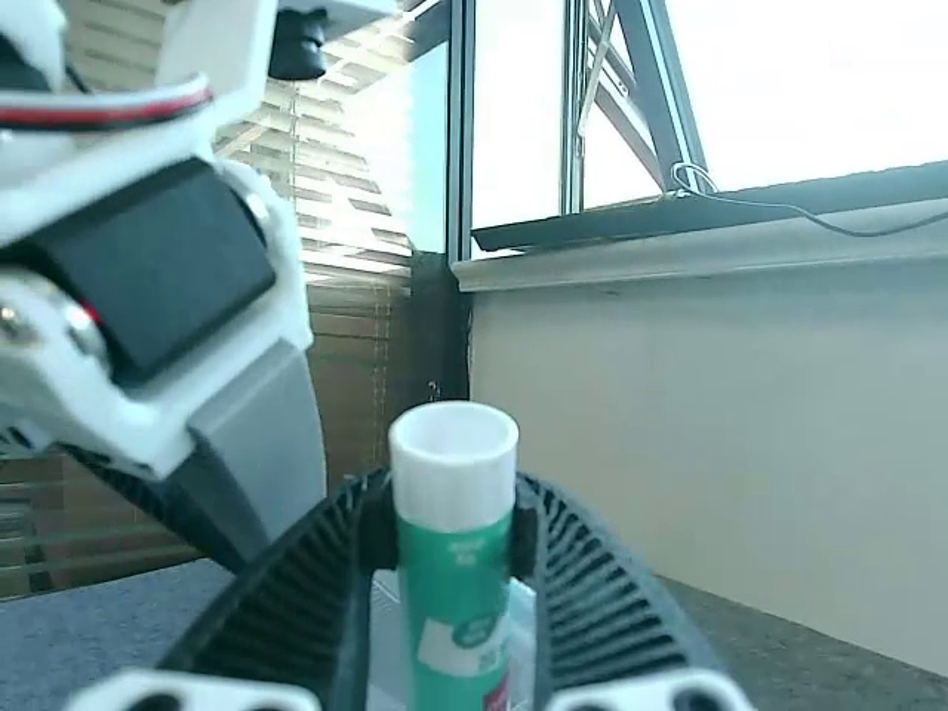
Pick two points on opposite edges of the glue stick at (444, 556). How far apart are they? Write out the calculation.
Real size ≈ 1.8 cm
Edges: (400, 556), (508, 556)
Size in pixels = 508 - 400 = 108 px
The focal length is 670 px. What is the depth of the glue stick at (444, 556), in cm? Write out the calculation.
Depth = focal length * real size / size in pixels = 670 * 1.8 / 108 = 11.2 cm
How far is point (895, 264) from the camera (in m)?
0.374
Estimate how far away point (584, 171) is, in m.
0.746
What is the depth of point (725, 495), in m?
0.470
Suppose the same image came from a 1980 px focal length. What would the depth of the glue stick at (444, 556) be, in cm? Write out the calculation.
Depth = focal length * real size / size in pixels = 1980 * 1.8 / 108 = 33.0 cm
